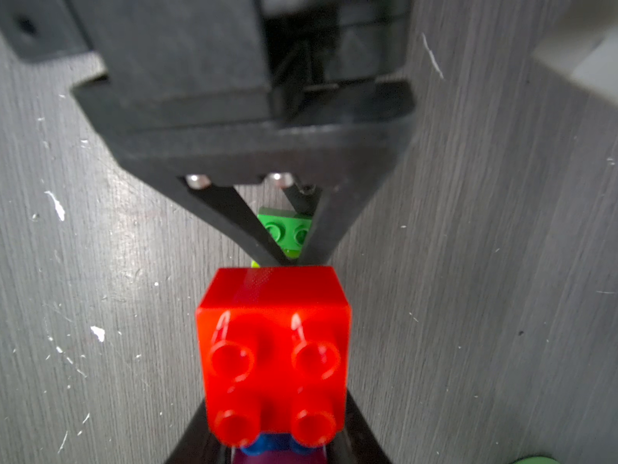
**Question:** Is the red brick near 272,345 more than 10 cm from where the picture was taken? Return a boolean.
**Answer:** False

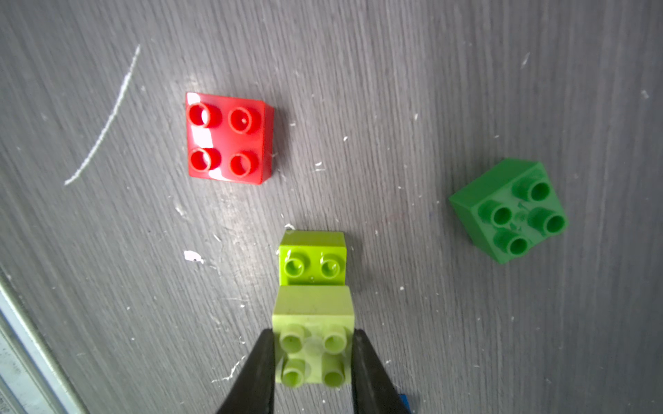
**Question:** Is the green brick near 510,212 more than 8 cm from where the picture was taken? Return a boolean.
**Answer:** True

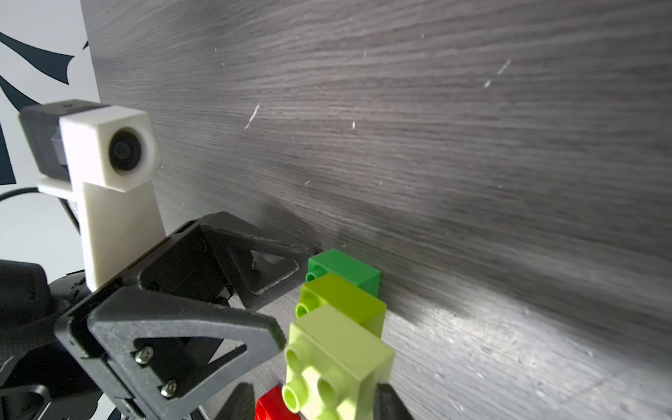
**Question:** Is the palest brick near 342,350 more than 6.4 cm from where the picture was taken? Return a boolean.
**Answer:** True

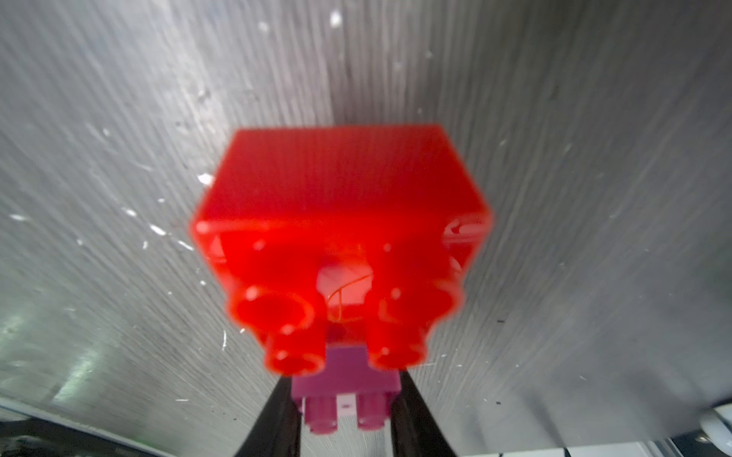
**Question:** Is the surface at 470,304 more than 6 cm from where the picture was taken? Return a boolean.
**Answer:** True

